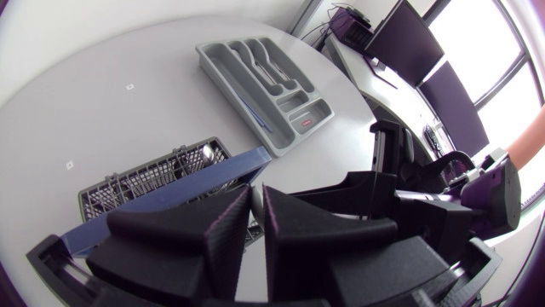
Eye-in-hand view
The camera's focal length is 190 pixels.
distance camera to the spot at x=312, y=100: 541 mm.
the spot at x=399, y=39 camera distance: 862 mm.
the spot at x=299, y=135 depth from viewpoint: 455 mm.
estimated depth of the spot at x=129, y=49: 421 mm.
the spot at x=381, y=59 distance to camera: 1000 mm.
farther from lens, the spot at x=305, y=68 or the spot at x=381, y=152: The spot at x=305, y=68.
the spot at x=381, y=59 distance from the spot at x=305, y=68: 700 mm.
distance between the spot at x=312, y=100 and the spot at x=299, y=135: 147 mm.
